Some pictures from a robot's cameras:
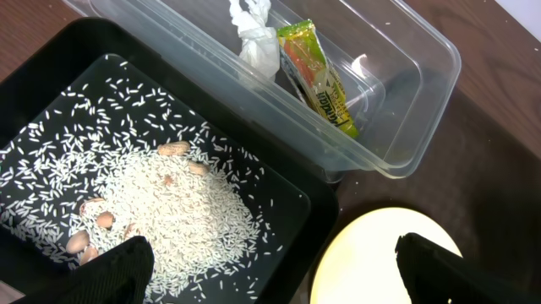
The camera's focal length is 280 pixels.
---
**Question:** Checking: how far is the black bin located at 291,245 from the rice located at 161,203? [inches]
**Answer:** Measured in 3D, the distance from the black bin located at 291,245 to the rice located at 161,203 is 5.0 inches.

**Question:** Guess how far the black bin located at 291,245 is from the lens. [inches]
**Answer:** The depth of the black bin located at 291,245 is 10.5 inches.

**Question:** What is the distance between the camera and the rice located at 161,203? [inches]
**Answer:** In camera coordinates, the rice located at 161,203 has a depth of 9.5 inches.

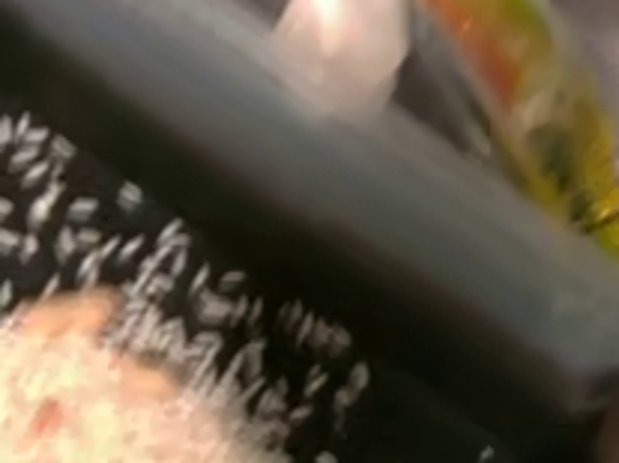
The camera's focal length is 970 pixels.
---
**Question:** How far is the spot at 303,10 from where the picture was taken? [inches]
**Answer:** In this image, the depth of the spot at 303,10 is roughly 11.8 inches.

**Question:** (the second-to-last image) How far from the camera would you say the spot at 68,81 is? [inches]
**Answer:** Along the camera's viewing axis, the spot at 68,81 is 9.2 inches out.

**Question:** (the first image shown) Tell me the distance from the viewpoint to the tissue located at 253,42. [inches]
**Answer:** The estimated depth of the tissue located at 253,42 from the camera is 10.0 inches.

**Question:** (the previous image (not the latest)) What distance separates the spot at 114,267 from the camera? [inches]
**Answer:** Seen from the camera, the spot at 114,267 lies at a depth of 3.0 inches.

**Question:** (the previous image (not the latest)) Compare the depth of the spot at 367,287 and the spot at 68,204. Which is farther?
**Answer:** Between the spot at 367,287 and the spot at 68,204, the object deeper in the scene is the spot at 367,287.

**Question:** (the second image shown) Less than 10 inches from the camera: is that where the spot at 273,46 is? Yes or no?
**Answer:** yes

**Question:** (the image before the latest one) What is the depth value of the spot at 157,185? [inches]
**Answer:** The distance from the camera to the spot at 157,185 is 9.5 inches.

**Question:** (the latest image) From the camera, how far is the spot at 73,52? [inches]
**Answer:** The distance from the camera to the spot at 73,52 is 10.9 inches.

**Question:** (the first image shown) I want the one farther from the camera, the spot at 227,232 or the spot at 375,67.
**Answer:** Between the spot at 227,232 and the spot at 375,67, the greater distance from the camera belongs to the spot at 375,67.

